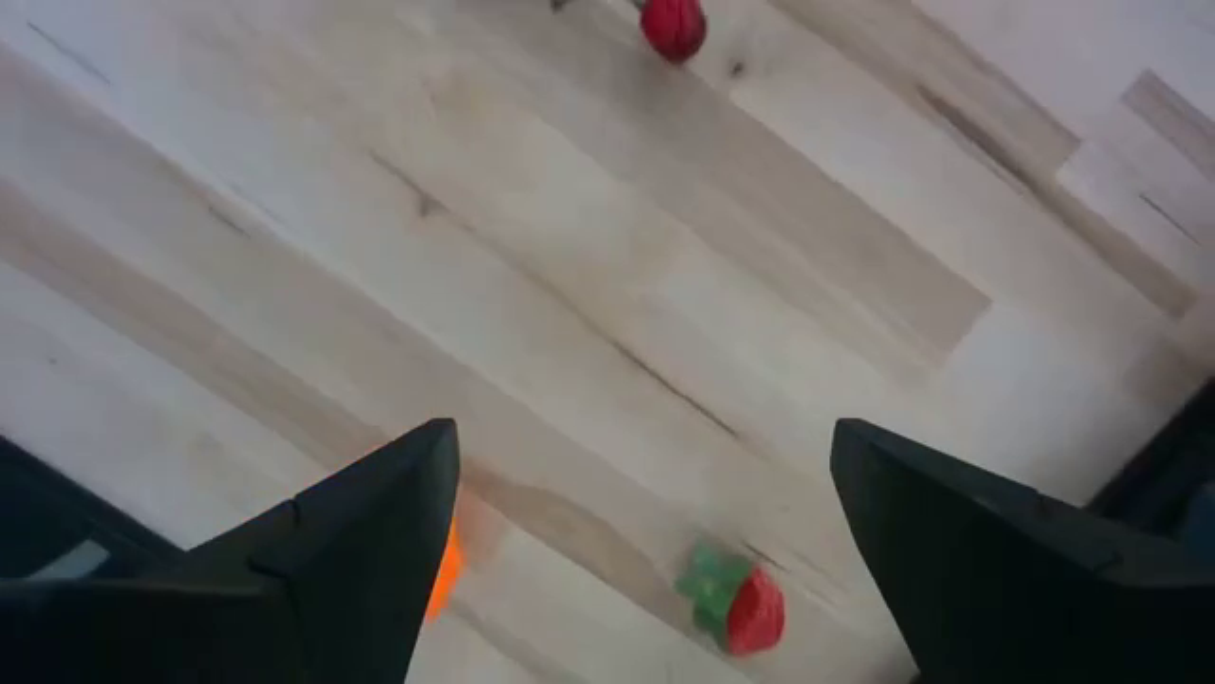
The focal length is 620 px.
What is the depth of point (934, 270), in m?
0.221
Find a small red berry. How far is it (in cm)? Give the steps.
Location: (674, 29)
Edge pixels: (642, 32), (707, 32)
Apparent size = 707 - 642 = 65 px
Physical size: about 2.1 cm
Distance from the camera = focal length * physical size / apparent size = 620 * 2.1 / 65 = 20.0 cm
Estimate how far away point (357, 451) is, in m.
0.247
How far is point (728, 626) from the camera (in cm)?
22.5
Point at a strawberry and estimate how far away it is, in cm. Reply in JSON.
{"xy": [739, 607], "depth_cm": 22.5}
